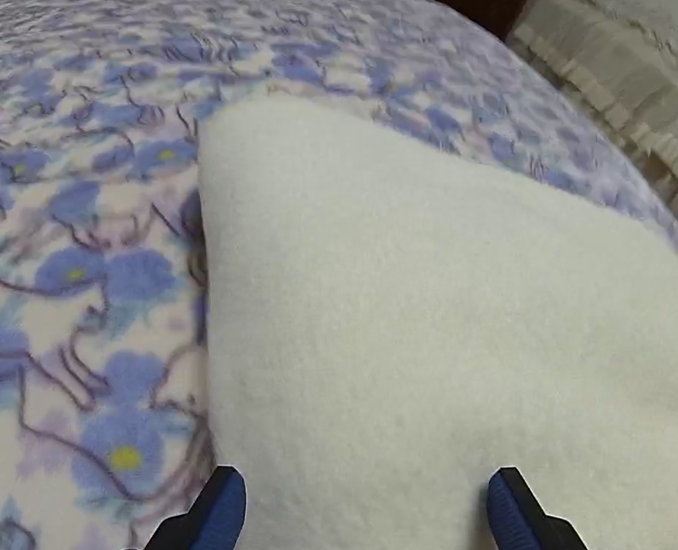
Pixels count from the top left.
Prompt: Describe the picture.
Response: Two dark blue-and-black gripper tips point at a folded off-white fuzzy fabric lying on a cover with a printed pattern.

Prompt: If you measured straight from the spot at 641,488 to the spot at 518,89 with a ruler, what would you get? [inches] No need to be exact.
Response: Just about 29 inches.

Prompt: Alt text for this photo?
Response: A robot gripper hovers over a soft, pale cloth on printed bedding.

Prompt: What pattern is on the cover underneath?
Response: Blue-purple flowers and line drawings

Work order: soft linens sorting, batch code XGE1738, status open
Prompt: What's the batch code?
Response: XGE1738

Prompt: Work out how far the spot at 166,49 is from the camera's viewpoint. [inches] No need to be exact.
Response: Roughly 18 inches.

